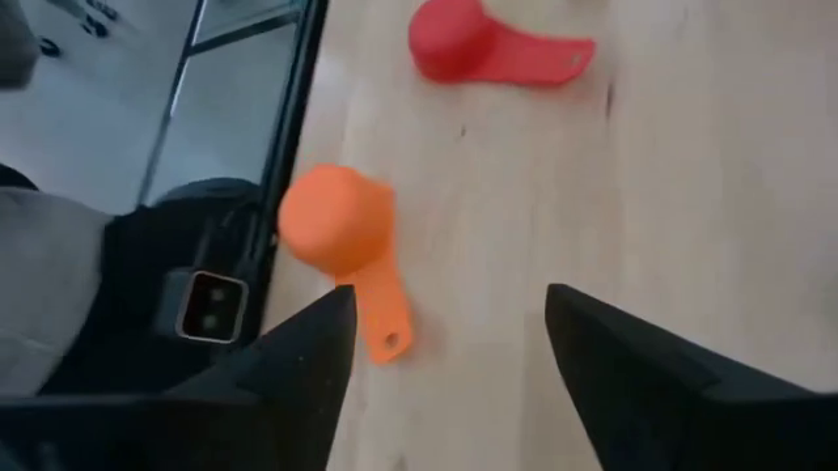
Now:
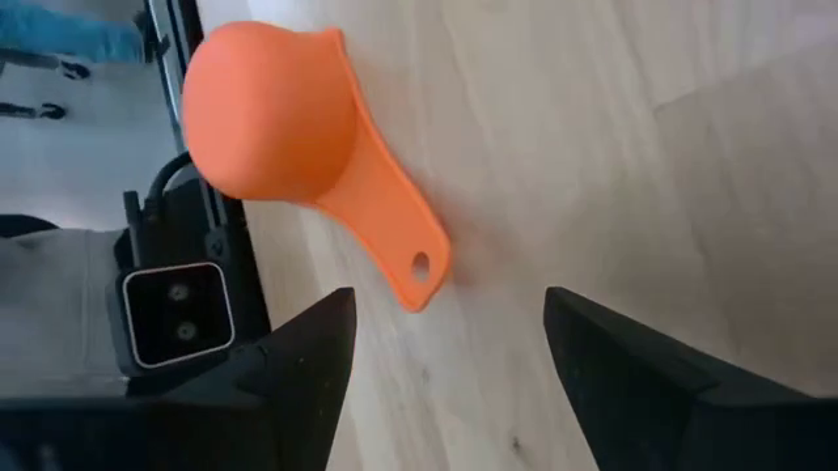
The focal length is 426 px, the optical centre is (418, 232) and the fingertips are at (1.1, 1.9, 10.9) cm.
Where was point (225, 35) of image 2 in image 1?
[333, 171]
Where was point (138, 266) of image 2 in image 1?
[199, 266]
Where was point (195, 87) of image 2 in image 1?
[305, 189]
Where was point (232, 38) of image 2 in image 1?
[337, 175]
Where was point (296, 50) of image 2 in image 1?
[367, 192]
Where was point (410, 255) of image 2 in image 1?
[387, 333]
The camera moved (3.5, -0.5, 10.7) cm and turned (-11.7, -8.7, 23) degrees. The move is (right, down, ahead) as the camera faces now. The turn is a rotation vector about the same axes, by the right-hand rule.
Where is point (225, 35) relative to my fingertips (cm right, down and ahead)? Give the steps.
In image 1: (333, 171)
Lens distortion: small
Corrected for the turn = (333, 171) rotated by (11.7, 8.7, -23) degrees = (360, 110)
Shift in x = 360 − 225 = 135 px
Pixels from centre = 360 − 418 = -58 px
Depth = (focal length × move right − pixels from centre × move ahead) ÷ shift = (426 × 3.5 − (-58) × 10.7) ÷ 135 = (1491 − (-620.6)) ÷ 135 = 2111.6 ÷ 135 = 15.6 cm
Right of the camera = (x − centre x) × depth ÷ focal length = (225 − 418) × 15.6 ÷ 426 = -7.1 cm
Down from the camera = (y − centre y) × depth ÷ focal length = (35 − 232) × 15.6 ÷ 426 = -7.2 cm
Offset = (right, down, depth) − fingertips = (-7.1, -7.2, 15.6) − (1.1, 1.9, 10.9) = (-8.2, -9.1, 4.7) cm
Between the fingers? no
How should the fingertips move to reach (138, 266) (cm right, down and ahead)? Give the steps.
In image 1: (199, 266)
Lens distortion: small
Corrected for the turn = (199, 266) rotated by (11.7, 8.7, -23) degrees = (288, 246)
Shift in x = 288 − 138 = 150 px
Pixels from centre = 288 − 418 = -130 px
Depth = (focal length × move right − pixels from centre × move ahead) ÷ shift = (426 × 3.5 − (-130) × 10.7) ÷ 150 = (1491 − (-1391)) ÷ 150 = 2882 ÷ 150 = 19.2 cm
Right of the camera ≈ -12.8 cm
Down from the camera ≈ 1.6 cm
Offset = (right, down, depth) − fingertips = (-12.8, 1.6, 19.2) − (1.1, 1.9, 10.9) = (-13.9, -0.3, 8.3) cm
Between the fingers? no
